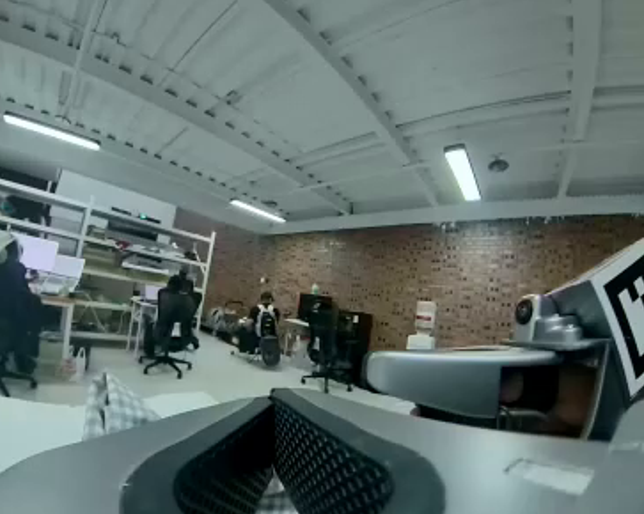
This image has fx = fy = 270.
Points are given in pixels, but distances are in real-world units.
What distance is there between pixel (417, 54) and pixel (114, 374)?
=> 3.80 metres.
For this image, determine the depth of pixel (212, 103).
=> 2.24 metres.
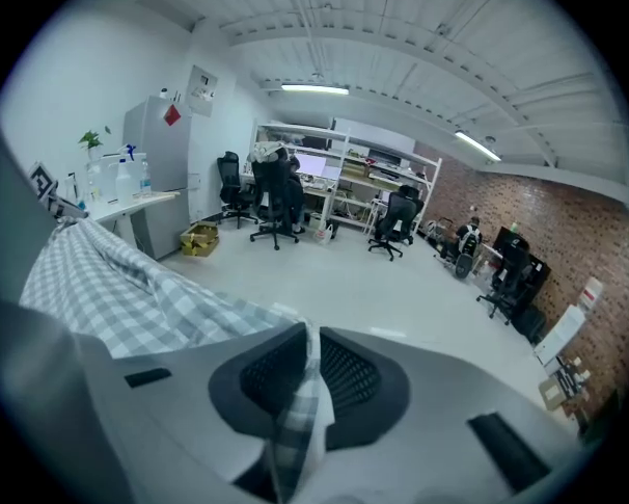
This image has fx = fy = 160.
What distance is there between pixel (301, 271) and pixel (414, 315)?
=> 1.23 metres.
For this image, determine the depth of pixel (301, 271).
=> 1.61 metres.
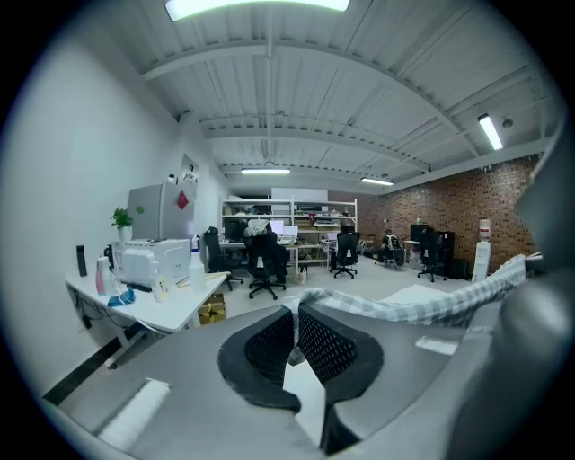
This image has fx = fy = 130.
What distance is there between pixel (302, 166) and pixel (262, 143)?
=> 1.44 metres.
For this image, determine the depth of pixel (262, 143).
=> 2.49 metres.
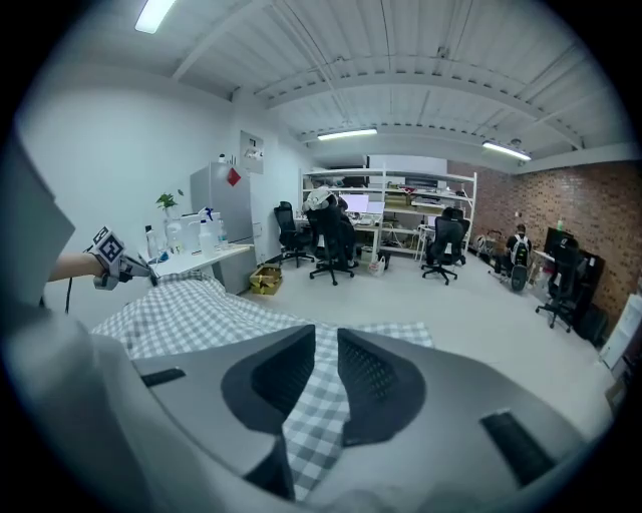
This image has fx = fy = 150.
What distance is there between pixel (418, 148) and pixel (462, 281)?
=> 2.92 metres.
For this image, determine the depth of pixel (302, 278).
=> 2.17 metres.
